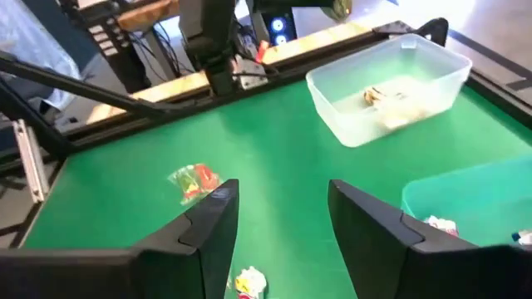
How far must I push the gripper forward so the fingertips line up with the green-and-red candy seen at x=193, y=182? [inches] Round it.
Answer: 10 inches
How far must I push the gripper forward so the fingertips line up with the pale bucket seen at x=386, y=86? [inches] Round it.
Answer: 14 inches
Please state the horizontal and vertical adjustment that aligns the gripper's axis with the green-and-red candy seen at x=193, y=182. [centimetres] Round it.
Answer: left: 11 centimetres, then down: 12 centimetres
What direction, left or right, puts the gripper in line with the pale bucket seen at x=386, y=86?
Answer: right
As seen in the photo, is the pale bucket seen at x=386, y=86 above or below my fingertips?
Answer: above
